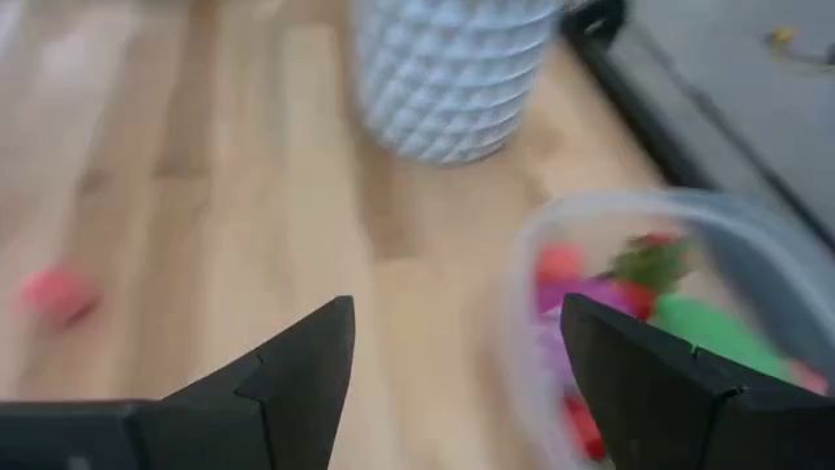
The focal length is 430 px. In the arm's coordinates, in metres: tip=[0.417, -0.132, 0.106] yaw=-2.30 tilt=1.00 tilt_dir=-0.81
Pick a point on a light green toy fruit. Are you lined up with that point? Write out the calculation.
Light green toy fruit: pixel (718, 332)
Going straight down, the gripper lands at: (411, 423)
Offset right in the picture ≈ 0.138 m
Offset up in the picture ≈ 0.032 m
Picture right, in the arm's axes = (cos(yaw), sin(yaw)) = (cos(-2.30), sin(-2.30)) = (-0.666, -0.746)
Picture up, in the arm's axes = (-sin(yaw), cos(yaw)) = (0.746, -0.666)
Move = offset right × picture right + offset up × picture up = 0.138 × (-0.666, -0.746) + 0.032 × (0.746, -0.666) = (-0.068, -0.124) m
Goal = tip + move = (0.417, -0.132) + (-0.068, -0.124) = (0.349, -0.256) m
Length of the move = √((-0.068)² + (-0.124)²) = 0.141 m
Lined up (within 0.02 m)? 0.141 ≥ 0.02, so no
